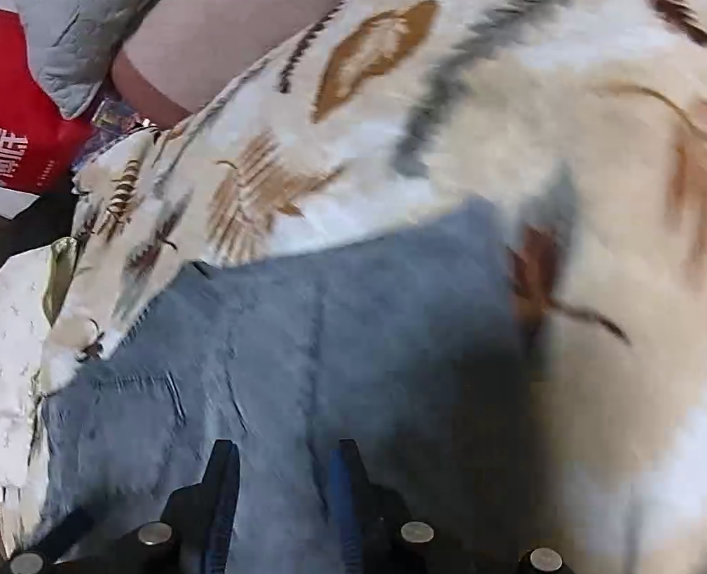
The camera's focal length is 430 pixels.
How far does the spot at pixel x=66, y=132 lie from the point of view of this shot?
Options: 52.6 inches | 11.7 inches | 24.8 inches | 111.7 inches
24.8 inches
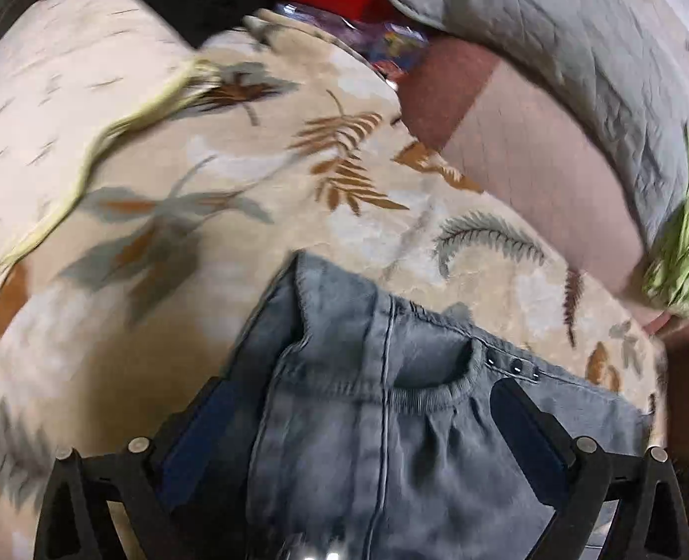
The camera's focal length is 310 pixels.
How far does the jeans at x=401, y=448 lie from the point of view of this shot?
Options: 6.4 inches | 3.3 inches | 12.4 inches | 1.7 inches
6.4 inches
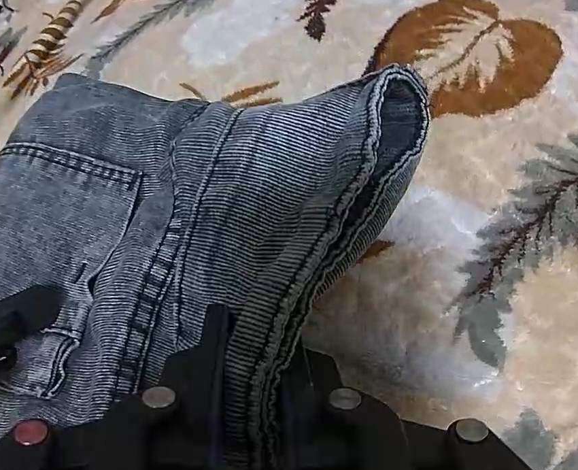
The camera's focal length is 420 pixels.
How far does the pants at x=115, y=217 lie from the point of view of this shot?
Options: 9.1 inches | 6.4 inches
6.4 inches
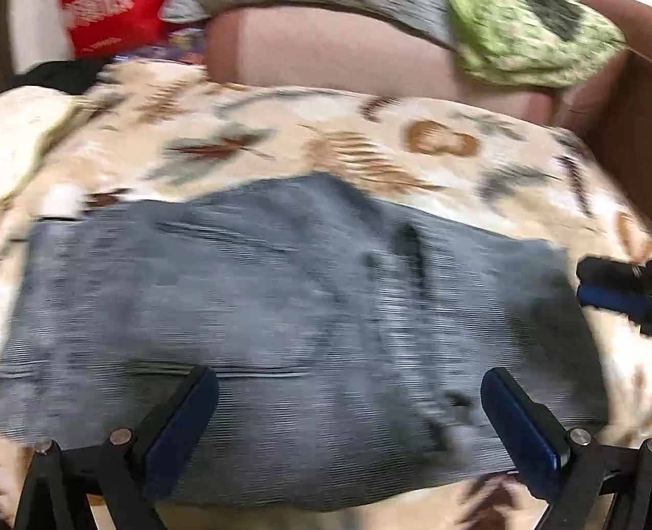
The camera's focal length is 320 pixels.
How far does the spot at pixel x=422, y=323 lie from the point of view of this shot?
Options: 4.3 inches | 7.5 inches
7.5 inches
